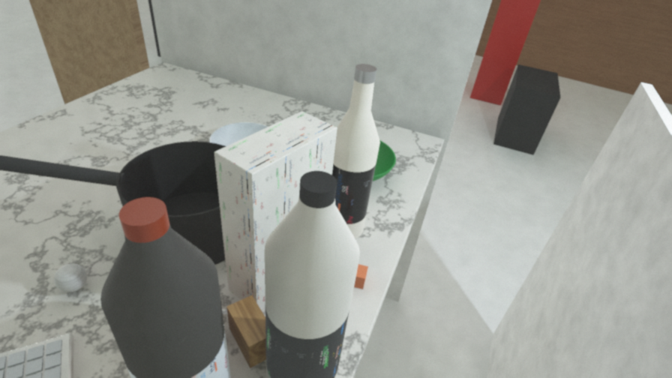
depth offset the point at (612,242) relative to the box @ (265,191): 25.5 centimetres
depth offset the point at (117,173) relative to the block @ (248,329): 11.5 centimetres
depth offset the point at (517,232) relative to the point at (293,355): 142.3 centimetres
